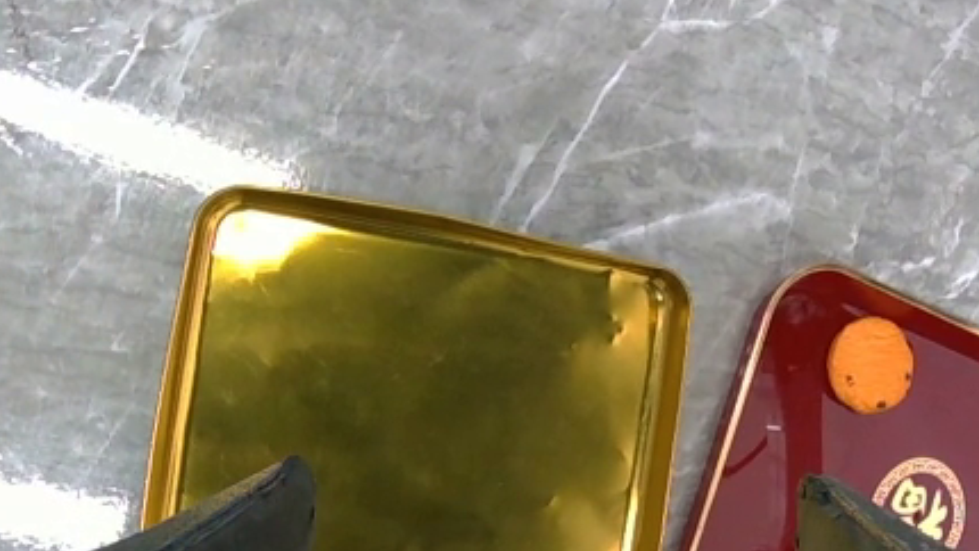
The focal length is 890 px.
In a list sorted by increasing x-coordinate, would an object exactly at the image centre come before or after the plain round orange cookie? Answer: before
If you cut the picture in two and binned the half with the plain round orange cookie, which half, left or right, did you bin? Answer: right
